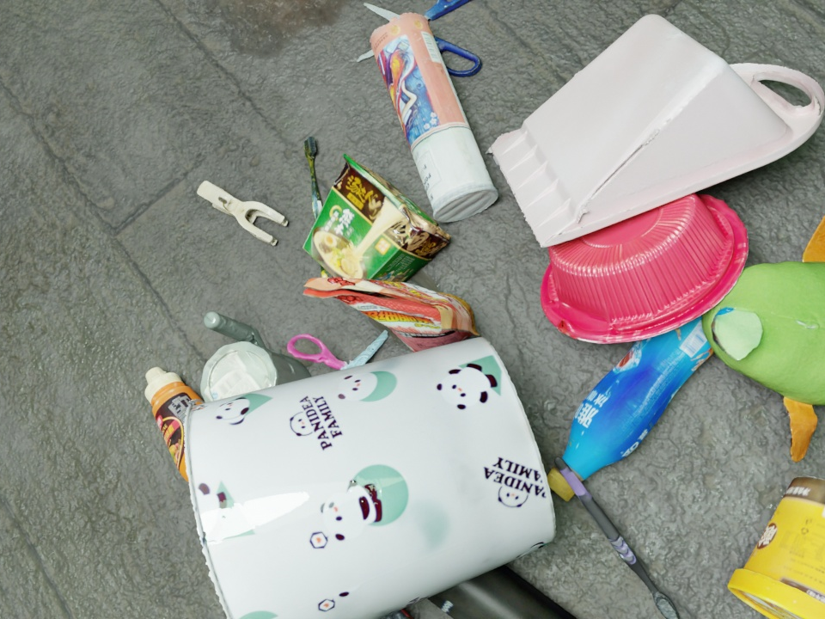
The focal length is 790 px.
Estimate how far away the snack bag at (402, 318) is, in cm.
72.5
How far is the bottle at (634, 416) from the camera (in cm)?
73.8
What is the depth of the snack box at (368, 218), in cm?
80.9
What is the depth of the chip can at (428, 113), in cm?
83.3
